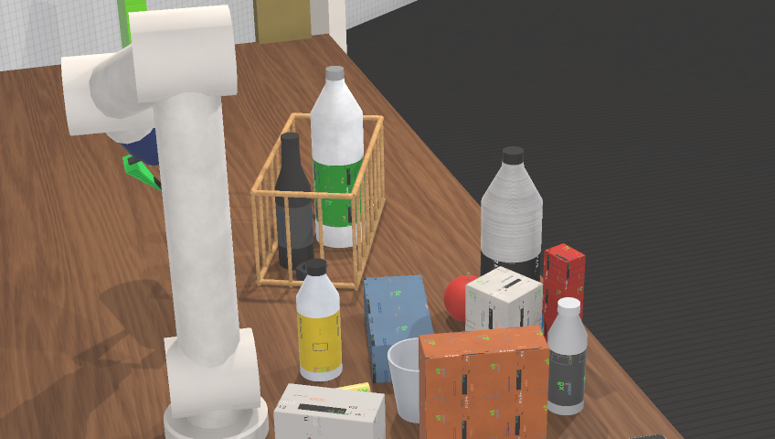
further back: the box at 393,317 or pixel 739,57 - Pixel 739,57
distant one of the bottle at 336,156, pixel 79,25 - Pixel 79,25
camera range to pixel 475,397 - 1.59 m
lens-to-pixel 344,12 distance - 4.02 m
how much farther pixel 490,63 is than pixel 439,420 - 3.71 m
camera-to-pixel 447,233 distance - 2.34 m
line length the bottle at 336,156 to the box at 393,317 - 0.38 m
